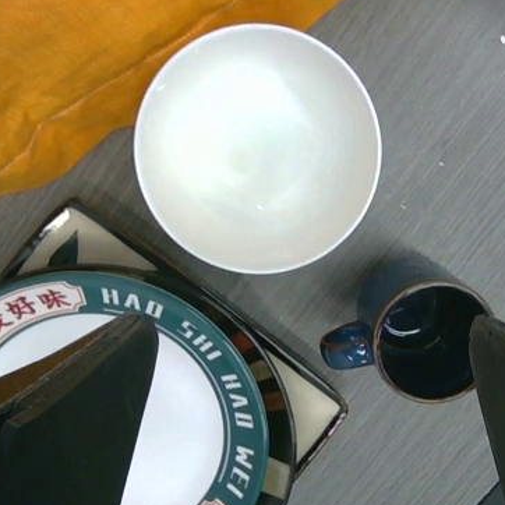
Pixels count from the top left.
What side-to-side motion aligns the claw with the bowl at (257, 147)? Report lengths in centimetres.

left 3

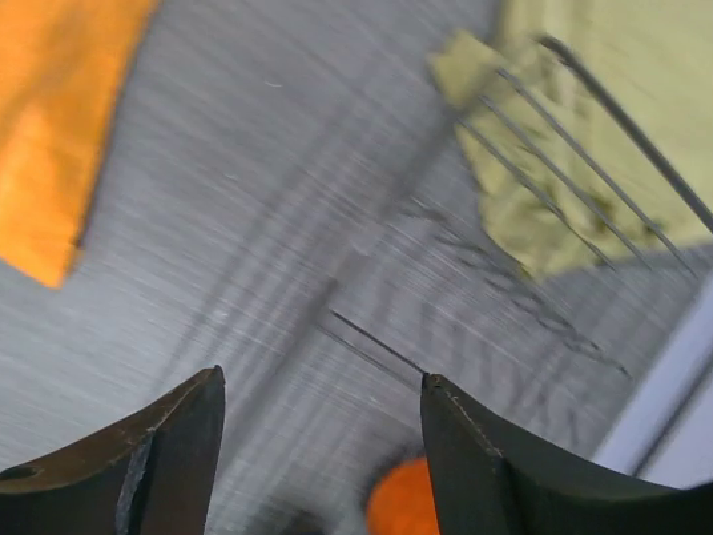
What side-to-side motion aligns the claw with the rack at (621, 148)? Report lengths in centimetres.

right 21

